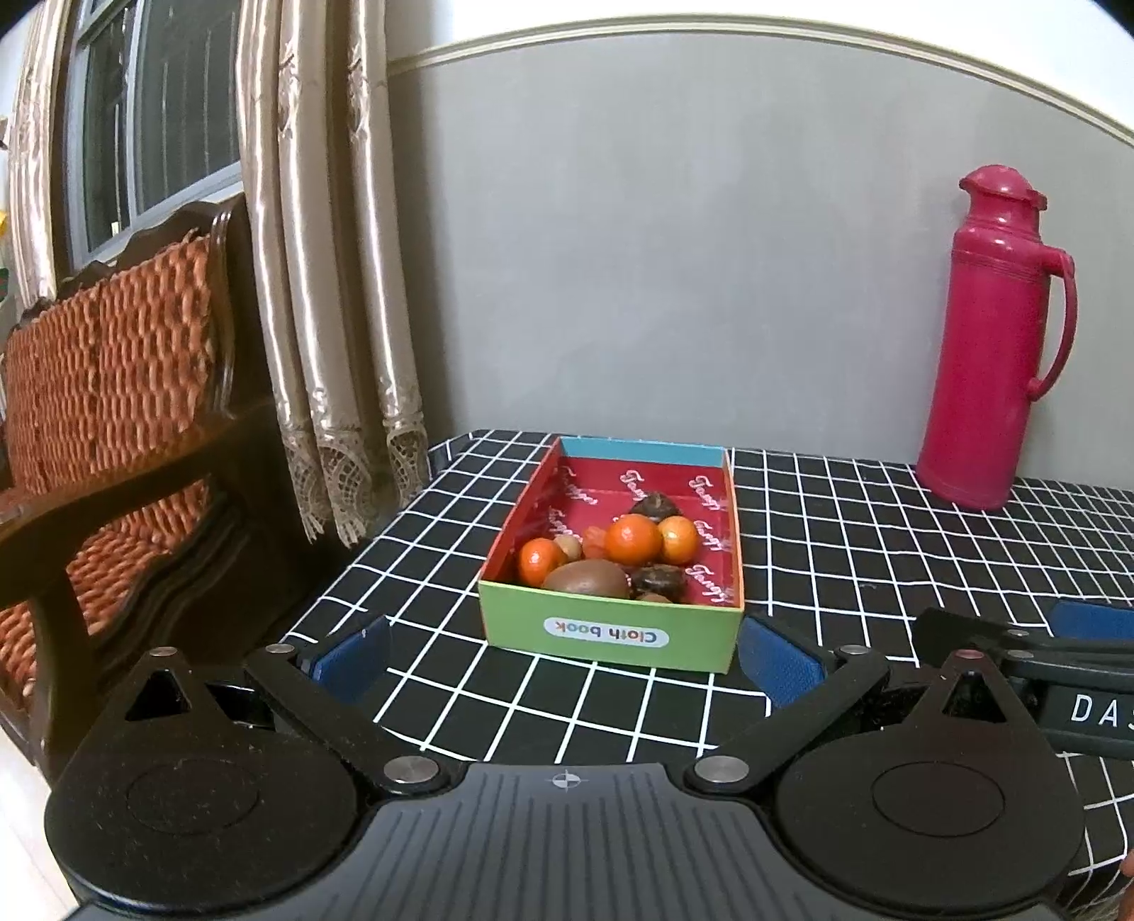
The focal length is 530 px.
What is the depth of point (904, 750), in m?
0.056
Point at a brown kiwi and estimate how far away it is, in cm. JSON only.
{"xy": [587, 579], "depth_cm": 35.7}
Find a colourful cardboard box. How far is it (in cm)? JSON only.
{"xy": [609, 634], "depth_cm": 32.6}
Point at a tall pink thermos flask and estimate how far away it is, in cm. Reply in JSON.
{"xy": [991, 339], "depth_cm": 40.6}
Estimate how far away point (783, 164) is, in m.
0.501
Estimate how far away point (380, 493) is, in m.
0.743
